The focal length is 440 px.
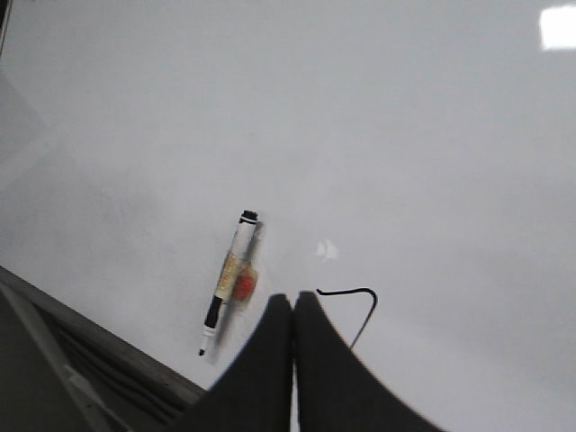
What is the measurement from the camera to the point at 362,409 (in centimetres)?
6.5

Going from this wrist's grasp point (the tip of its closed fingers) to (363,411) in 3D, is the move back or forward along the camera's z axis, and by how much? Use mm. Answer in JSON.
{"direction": "back", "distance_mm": 53}

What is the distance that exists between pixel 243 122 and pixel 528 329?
0.294m

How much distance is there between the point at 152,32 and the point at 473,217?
0.430 meters

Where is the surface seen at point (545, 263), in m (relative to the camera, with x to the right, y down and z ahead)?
(0.153, 0.034, 0.268)

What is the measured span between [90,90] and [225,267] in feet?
1.215

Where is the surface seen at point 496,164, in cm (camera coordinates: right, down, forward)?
(13.4, -2.8, 29.0)

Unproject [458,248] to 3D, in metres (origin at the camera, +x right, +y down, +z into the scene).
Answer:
(0.113, 0.028, 0.299)

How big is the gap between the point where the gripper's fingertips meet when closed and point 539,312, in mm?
214

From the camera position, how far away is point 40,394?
1.107 m

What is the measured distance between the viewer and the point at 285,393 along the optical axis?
7.2 centimetres

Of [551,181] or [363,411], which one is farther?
[551,181]

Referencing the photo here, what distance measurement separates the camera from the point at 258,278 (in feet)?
1.299

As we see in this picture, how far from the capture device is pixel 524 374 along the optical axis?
0.881 ft

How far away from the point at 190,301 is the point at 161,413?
0.312m

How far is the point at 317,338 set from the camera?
88mm

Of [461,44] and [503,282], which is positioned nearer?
[503,282]

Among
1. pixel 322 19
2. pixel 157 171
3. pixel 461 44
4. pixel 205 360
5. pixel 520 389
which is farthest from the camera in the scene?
pixel 157 171

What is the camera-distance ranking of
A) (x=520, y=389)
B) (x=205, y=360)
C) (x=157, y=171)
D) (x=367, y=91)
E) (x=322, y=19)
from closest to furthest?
(x=520, y=389) → (x=367, y=91) → (x=322, y=19) → (x=205, y=360) → (x=157, y=171)

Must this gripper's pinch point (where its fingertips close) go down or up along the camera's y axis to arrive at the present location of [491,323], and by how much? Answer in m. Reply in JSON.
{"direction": "down", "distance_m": 0.042}

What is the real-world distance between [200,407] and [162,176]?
0.453 meters

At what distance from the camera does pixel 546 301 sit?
0.873 feet

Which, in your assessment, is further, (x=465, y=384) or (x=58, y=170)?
(x=58, y=170)

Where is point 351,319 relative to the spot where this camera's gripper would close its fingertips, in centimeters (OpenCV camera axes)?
(4.5, 5.4, 22.1)

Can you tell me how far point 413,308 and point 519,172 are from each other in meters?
0.114

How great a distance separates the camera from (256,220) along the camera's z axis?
382mm

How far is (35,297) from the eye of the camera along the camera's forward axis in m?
0.613
